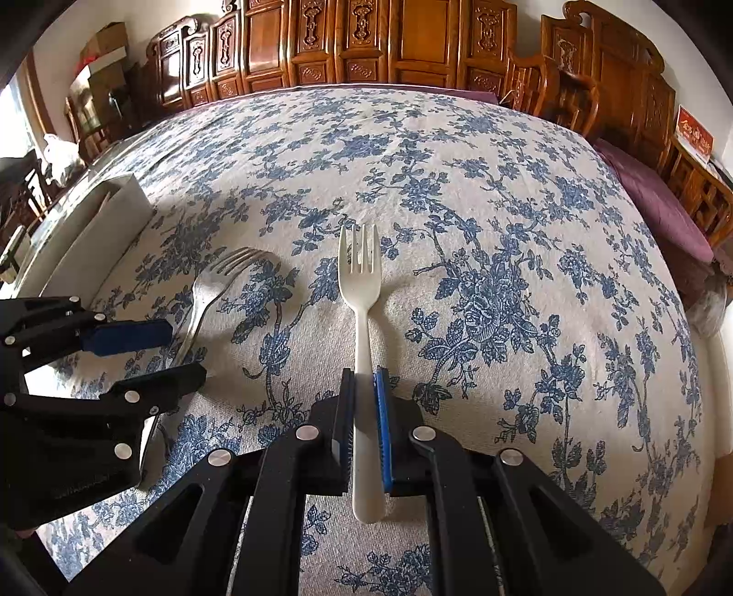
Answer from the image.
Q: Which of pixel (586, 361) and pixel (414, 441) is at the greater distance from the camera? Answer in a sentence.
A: Comparing pixel (586, 361) with pixel (414, 441), the object at greater depth is pixel (586, 361).
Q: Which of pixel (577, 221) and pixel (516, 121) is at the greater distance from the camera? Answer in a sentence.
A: Comparing pixel (577, 221) with pixel (516, 121), the object at greater depth is pixel (516, 121).
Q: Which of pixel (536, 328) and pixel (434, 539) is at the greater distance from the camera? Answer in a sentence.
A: Comparing pixel (536, 328) with pixel (434, 539), the object at greater depth is pixel (536, 328).
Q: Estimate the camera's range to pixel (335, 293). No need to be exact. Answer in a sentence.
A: Pixel (335, 293) appears at a camera distance of 16 cm.
